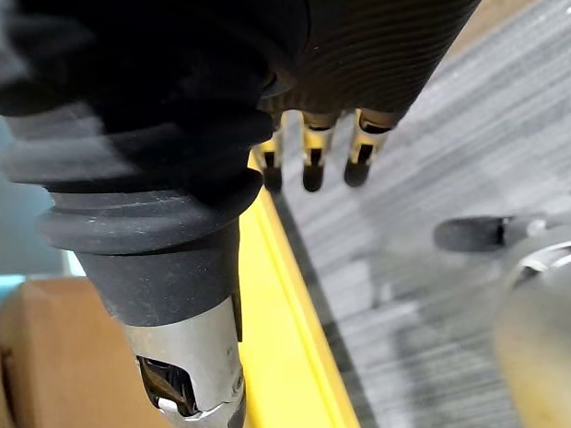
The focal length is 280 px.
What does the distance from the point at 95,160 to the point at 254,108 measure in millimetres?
34

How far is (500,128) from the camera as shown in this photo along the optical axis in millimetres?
529

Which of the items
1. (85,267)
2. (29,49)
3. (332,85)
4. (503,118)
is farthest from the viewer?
(503,118)

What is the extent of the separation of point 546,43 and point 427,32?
0.663 metres

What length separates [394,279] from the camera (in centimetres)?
57.6

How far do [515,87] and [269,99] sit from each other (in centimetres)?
63.3

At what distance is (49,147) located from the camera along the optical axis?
0.048 metres

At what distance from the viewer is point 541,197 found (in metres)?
0.490

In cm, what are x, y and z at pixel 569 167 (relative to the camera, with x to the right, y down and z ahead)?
(47.6, -7.9, 47.8)

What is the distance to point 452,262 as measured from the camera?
0.536 meters

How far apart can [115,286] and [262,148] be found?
0.105 m

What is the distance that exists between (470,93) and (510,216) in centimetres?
24.6

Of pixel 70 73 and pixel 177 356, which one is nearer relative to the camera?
pixel 70 73

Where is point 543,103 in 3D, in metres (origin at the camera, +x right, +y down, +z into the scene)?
(0.453, -0.194, 0.505)

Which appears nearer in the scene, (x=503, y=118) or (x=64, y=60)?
(x=64, y=60)

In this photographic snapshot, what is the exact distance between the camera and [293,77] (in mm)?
73

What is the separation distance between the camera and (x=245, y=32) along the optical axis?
0.052 metres

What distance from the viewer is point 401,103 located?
0.350 feet

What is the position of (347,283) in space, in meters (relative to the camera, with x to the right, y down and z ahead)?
(0.137, 0.156, 0.613)

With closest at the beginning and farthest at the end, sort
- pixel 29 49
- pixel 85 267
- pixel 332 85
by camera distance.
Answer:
pixel 29 49
pixel 85 267
pixel 332 85

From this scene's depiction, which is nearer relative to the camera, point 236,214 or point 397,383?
point 236,214

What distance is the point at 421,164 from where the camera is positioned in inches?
22.88

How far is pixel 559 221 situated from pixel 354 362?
0.451m
